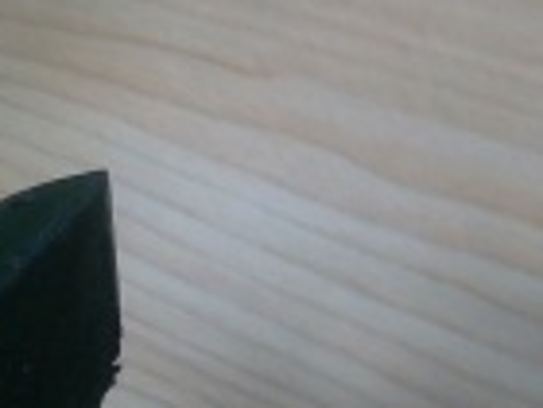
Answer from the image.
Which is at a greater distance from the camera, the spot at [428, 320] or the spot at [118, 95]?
The spot at [118, 95]
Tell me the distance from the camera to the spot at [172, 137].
0.203 m
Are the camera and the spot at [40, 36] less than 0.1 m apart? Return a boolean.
False
